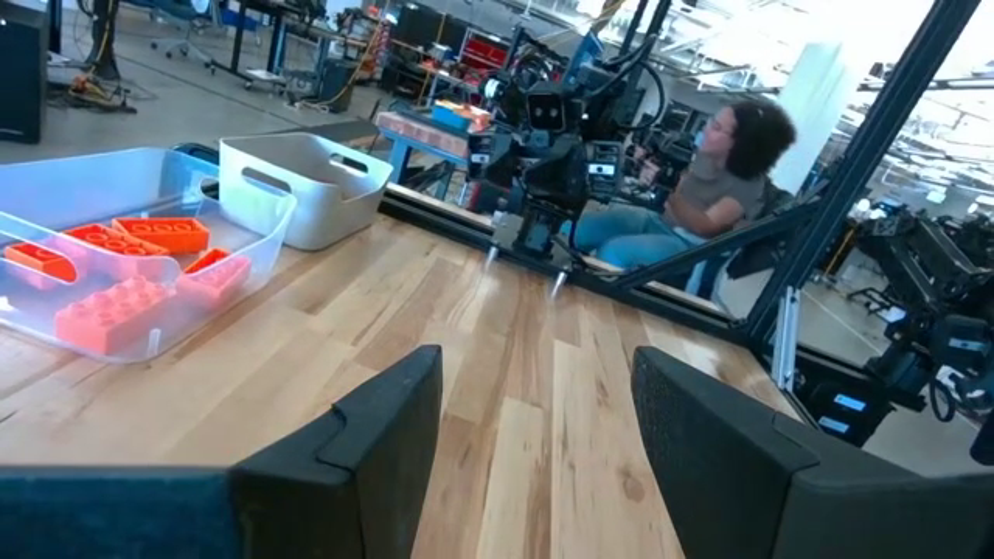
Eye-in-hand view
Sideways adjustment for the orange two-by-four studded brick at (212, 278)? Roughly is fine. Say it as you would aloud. Two hundred eighteen millimetres left.
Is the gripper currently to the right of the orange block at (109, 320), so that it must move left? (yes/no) Yes.
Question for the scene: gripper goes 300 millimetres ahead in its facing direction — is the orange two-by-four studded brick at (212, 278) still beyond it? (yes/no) No.
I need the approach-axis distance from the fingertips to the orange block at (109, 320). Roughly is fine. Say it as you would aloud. One hundred seventy-seven millimetres.
